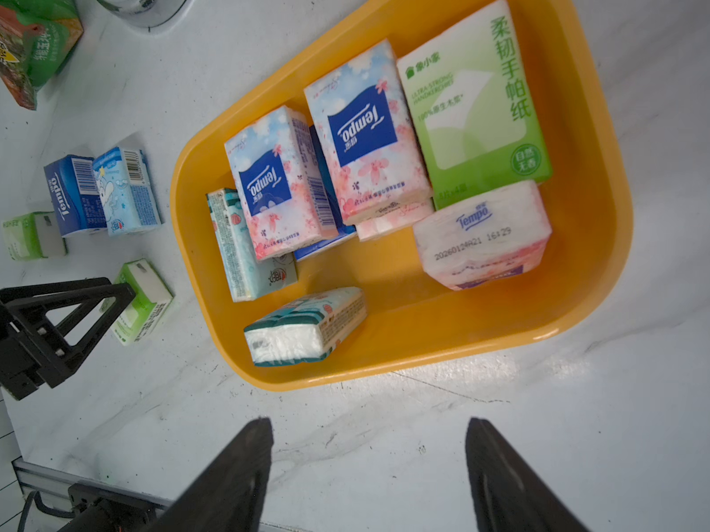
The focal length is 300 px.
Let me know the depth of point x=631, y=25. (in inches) around 5.8 in
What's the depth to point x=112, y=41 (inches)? around 12.1 in
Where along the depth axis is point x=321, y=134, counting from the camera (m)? around 0.167 m
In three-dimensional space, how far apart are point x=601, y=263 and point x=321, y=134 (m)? around 0.147 m
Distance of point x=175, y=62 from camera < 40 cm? yes
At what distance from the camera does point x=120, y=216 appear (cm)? around 29.8 cm
